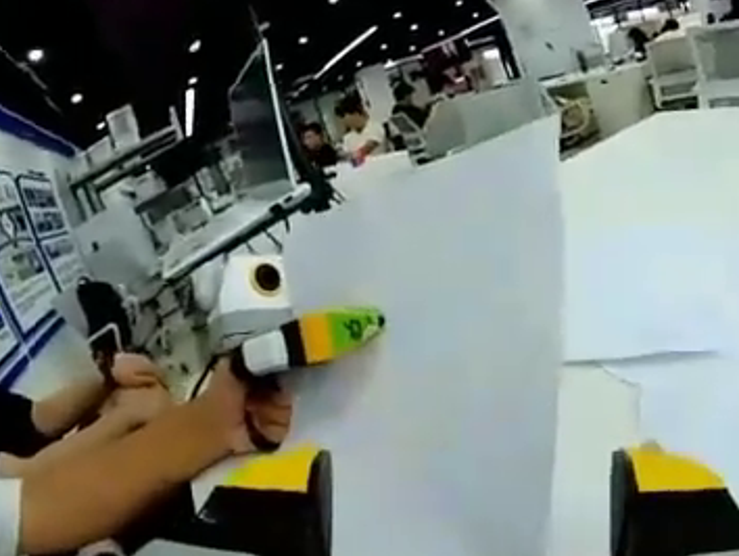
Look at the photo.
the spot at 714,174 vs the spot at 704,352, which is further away It's the spot at 714,174.
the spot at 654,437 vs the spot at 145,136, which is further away It's the spot at 145,136.
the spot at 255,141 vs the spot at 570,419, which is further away It's the spot at 255,141.
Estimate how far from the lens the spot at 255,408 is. It's roughly 341 mm from the lens.
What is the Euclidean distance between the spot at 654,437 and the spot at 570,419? Around 55 mm.
